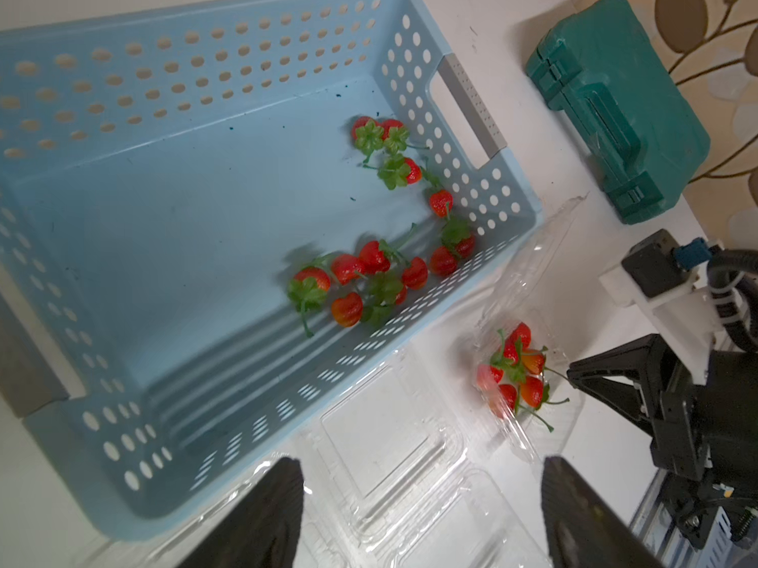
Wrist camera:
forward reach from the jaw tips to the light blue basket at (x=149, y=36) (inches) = 6
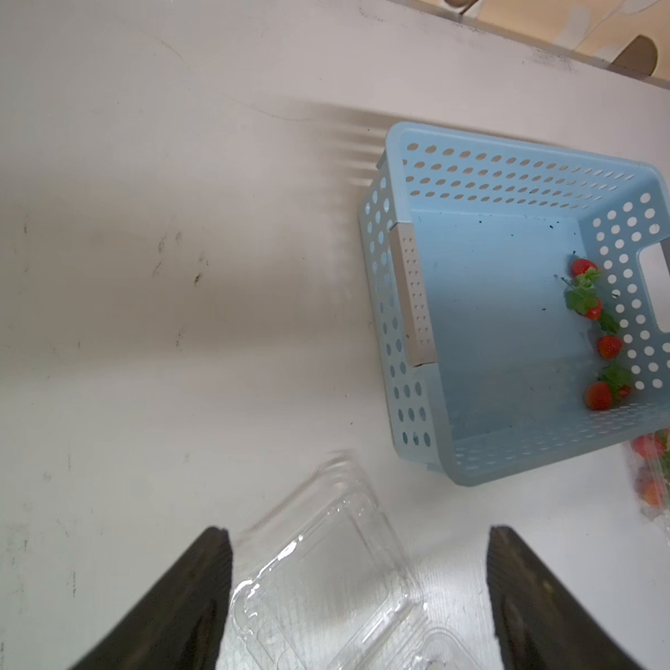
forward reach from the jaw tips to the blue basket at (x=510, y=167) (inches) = 10
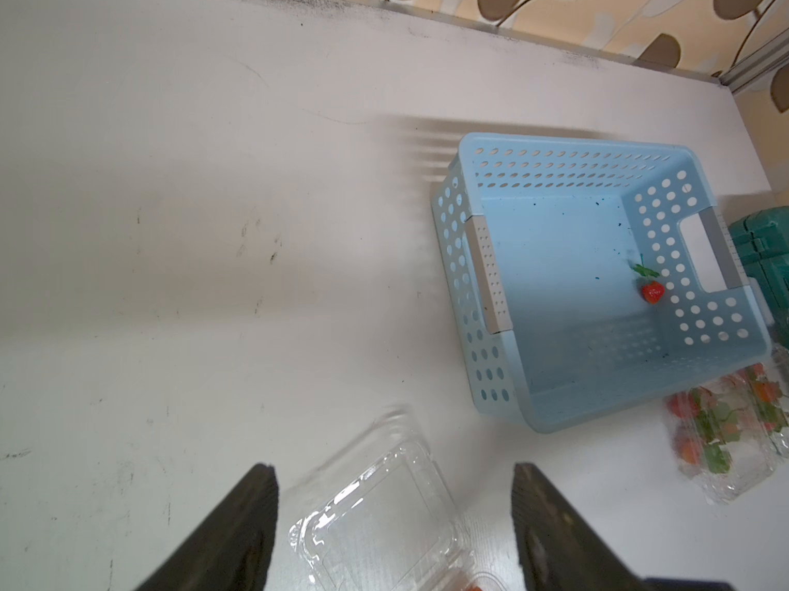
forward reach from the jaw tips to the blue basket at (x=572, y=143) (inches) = 11
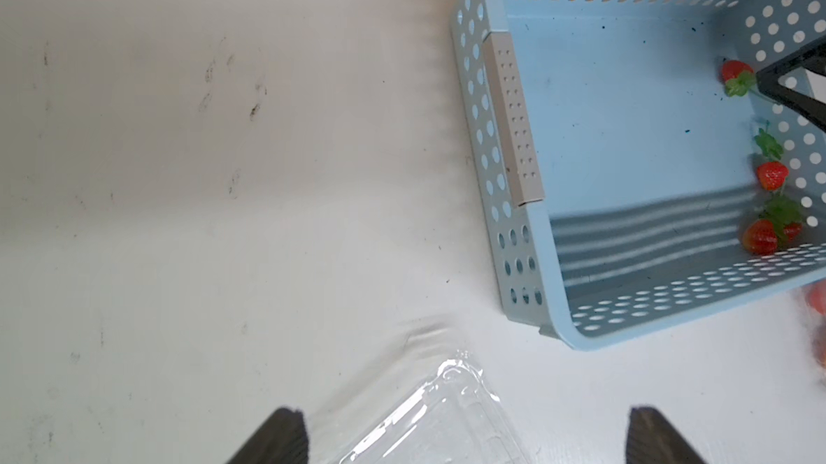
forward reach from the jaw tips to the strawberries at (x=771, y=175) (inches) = 10
